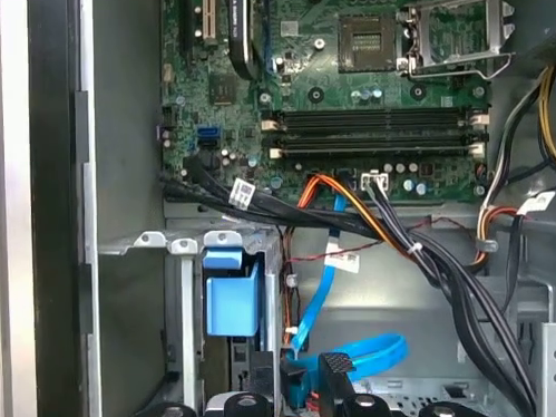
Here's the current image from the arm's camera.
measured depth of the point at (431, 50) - 322 mm
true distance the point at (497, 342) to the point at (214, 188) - 186 mm
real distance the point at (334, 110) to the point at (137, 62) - 142 mm
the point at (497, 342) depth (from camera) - 246 mm
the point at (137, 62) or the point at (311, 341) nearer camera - the point at (137, 62)
